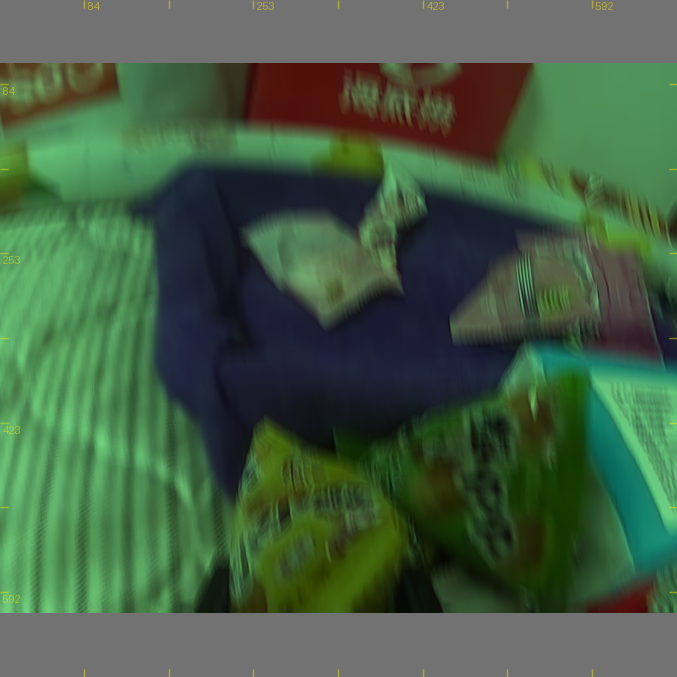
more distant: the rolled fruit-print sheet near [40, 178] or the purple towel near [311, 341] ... the rolled fruit-print sheet
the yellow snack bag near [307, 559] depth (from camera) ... 9.4 centimeters
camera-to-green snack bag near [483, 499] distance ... 11.7 centimeters
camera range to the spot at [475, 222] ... 35.4 centimeters
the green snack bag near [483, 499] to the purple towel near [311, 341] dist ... 11.9 centimeters
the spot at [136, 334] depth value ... 20.3 centimeters
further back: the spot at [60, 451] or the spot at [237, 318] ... the spot at [237, 318]
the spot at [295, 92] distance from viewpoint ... 33.2 centimeters
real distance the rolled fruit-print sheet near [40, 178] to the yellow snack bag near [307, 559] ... 29.6 centimeters
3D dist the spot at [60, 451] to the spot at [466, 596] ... 15.2 centimeters
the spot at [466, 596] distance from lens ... 12.0 centimeters
